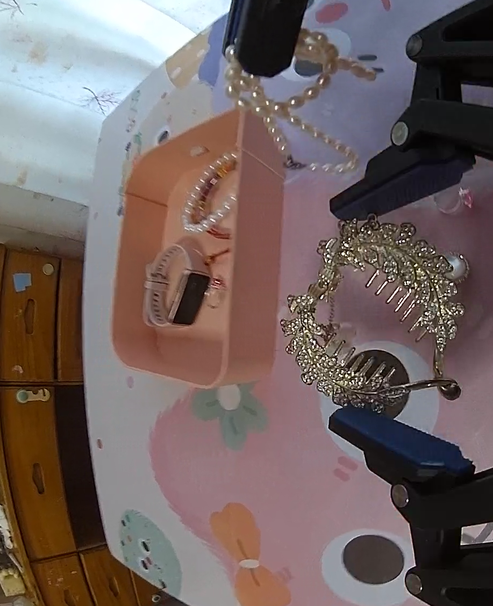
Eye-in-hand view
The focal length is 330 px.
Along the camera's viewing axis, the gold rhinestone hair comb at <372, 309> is 172 mm out.
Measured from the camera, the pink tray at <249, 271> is 189 mm away.
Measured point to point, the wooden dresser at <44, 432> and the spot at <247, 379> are 754 mm apart.
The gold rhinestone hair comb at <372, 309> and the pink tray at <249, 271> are 73 mm apart.
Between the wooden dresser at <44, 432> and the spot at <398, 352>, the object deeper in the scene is the wooden dresser at <44, 432>.
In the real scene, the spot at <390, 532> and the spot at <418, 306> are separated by 136 mm, point to point.
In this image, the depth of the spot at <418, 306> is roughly 114 mm.
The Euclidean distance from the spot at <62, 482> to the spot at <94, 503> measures 127 mm.
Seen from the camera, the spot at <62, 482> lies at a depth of 676 mm.
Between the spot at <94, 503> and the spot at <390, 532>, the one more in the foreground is the spot at <390, 532>.
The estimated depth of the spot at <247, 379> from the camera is 196 mm.
